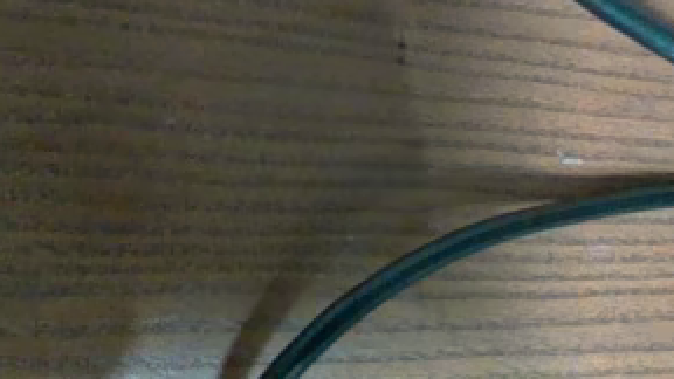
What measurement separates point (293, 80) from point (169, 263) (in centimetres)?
3.4

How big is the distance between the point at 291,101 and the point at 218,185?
0.057 ft

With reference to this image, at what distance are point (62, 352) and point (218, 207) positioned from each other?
32 millimetres

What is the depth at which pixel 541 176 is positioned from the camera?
5.38 inches

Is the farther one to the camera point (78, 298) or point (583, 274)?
point (583, 274)

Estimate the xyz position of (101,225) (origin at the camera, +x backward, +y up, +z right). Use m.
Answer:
(-0.113, -0.006, -0.035)

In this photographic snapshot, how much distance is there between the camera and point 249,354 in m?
0.121

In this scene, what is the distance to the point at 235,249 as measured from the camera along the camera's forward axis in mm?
120

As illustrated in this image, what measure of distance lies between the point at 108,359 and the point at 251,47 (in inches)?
2.05

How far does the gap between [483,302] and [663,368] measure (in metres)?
0.045

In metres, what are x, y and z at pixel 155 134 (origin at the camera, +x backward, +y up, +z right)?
(-0.115, 0.008, -0.027)

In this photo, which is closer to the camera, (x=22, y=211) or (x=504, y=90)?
(x=22, y=211)

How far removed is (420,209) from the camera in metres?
0.129

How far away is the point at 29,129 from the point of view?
0.359 feet

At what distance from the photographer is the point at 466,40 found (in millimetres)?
130

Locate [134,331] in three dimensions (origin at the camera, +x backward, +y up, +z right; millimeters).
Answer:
(-116, -22, -31)

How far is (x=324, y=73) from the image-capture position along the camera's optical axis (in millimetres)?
123

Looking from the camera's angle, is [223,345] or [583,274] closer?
[223,345]

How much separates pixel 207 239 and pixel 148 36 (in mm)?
31

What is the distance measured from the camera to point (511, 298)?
13.6 centimetres

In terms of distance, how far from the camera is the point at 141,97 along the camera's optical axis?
0.114m
